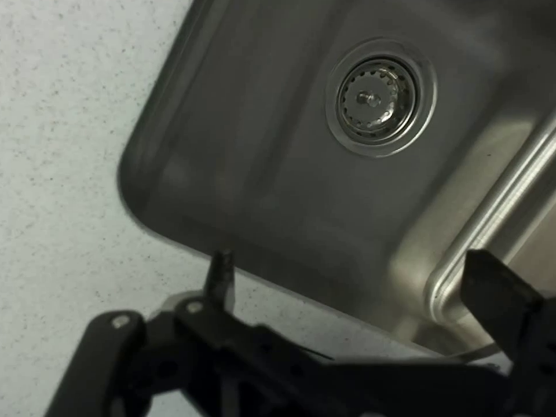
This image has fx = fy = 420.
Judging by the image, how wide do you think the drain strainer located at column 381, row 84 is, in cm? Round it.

12 cm

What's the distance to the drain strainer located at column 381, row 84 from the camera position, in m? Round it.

0.43 m

